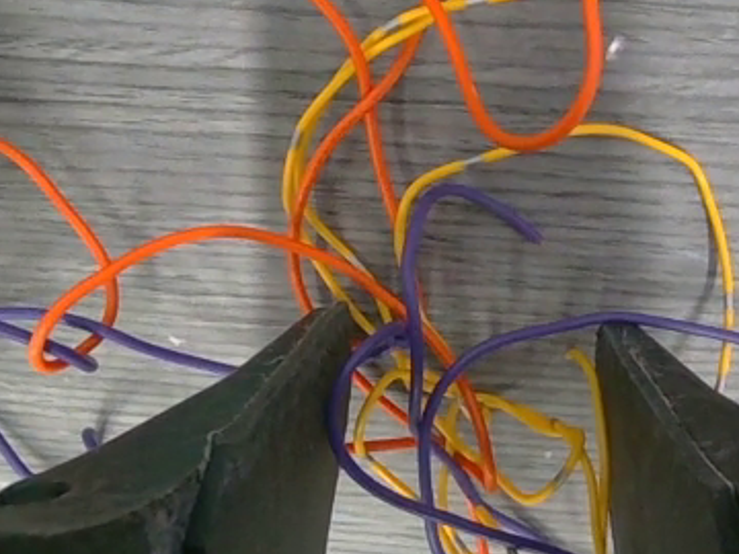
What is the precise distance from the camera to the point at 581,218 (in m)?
0.14

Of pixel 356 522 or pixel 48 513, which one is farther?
pixel 356 522

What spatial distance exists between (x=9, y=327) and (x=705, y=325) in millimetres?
121

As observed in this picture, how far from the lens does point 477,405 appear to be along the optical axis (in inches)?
6.18

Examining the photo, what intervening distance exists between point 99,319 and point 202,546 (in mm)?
97

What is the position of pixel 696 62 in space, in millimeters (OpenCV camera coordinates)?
(51, -34, 132)

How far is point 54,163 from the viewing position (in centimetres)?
15.7

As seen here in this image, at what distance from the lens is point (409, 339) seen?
152mm

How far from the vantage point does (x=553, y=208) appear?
5.67 inches

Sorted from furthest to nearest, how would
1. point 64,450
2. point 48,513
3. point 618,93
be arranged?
1. point 64,450
2. point 618,93
3. point 48,513

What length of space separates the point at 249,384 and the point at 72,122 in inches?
2.65

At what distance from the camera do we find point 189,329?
164mm

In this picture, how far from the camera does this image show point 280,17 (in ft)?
0.47

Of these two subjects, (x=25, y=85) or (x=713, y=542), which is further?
(x=25, y=85)

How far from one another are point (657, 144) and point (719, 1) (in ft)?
0.08

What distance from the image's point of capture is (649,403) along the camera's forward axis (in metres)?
0.10

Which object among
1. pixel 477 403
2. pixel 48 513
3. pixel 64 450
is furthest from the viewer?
pixel 64 450

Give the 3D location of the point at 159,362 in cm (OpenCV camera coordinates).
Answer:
(-3.7, 1.5, 16.7)

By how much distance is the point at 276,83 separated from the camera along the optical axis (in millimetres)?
146

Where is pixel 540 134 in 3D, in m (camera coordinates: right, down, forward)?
(0.028, -0.023, 0.139)

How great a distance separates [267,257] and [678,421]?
0.271ft

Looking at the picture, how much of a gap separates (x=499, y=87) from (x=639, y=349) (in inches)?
1.87

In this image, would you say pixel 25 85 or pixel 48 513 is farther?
pixel 25 85
